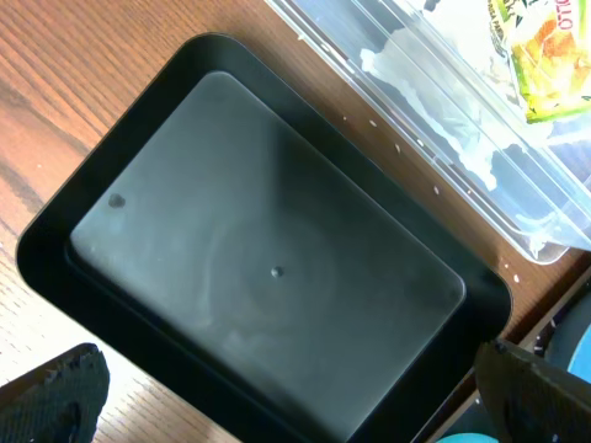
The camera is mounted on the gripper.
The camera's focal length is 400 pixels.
Please tell me the depth of the spot at pixel column 523, row 276 as seen from the camera. Answer in cm.
=> Around 30.9 centimetres.
How far does the spot at pixel column 234, row 217 lie from the point of view of this shot (cm)?
=> About 27.7 centimetres from the camera.
Between the spot at pixel column 378, row 108 and the spot at pixel column 260, row 358, what's the distance (cm)?
=> Roughly 19.7 centimetres in a straight line.
